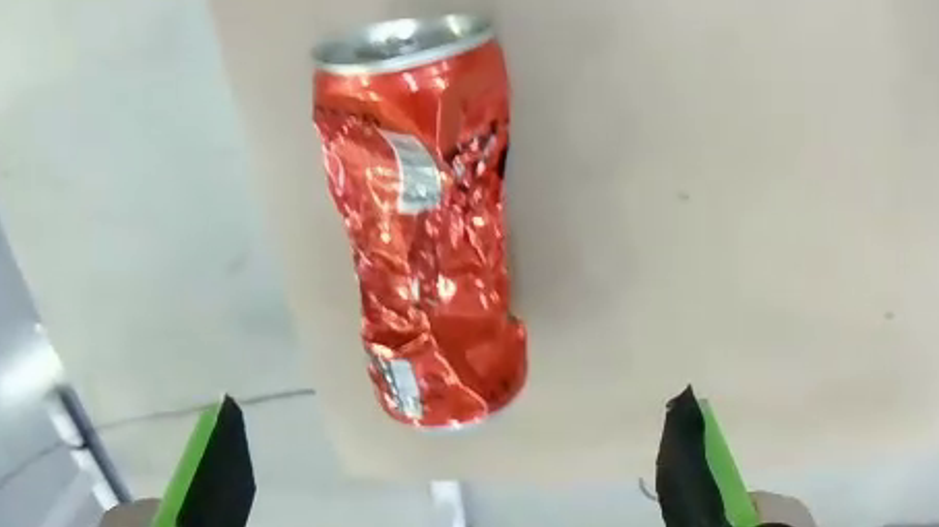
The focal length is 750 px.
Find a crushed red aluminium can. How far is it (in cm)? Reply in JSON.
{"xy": [410, 89], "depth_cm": 18.4}
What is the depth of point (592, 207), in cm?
23.9
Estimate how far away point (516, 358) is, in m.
0.237
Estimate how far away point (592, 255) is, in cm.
24.7
